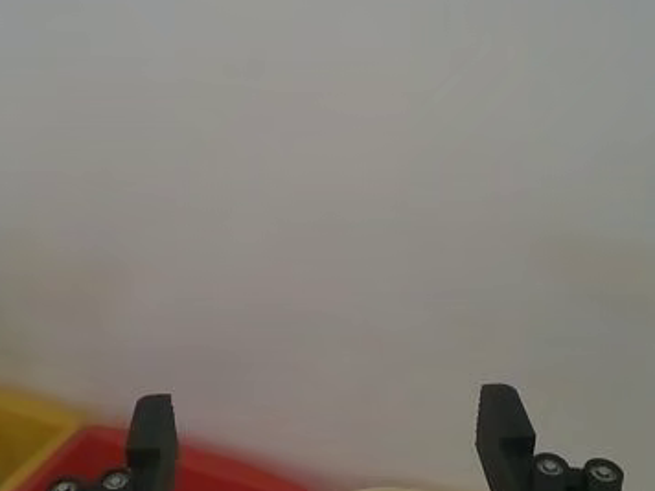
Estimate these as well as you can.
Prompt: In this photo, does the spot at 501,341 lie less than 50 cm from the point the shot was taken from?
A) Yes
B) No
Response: A

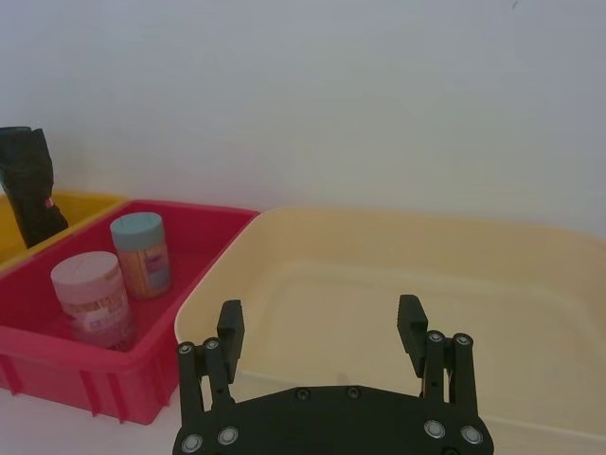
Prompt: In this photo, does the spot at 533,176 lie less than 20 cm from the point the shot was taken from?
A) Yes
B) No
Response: B

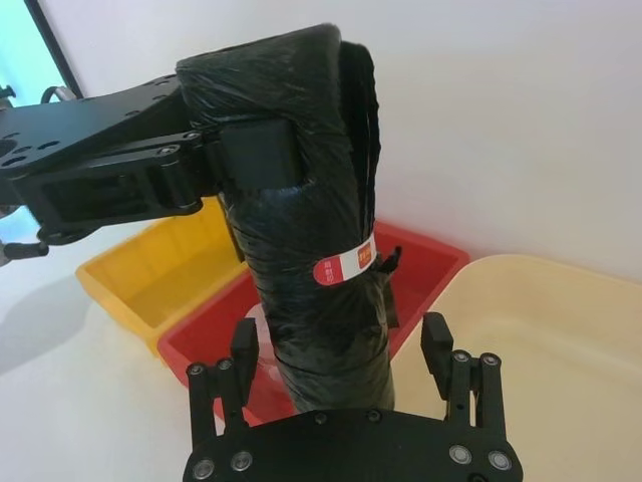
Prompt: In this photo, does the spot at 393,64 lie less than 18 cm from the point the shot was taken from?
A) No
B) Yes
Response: A

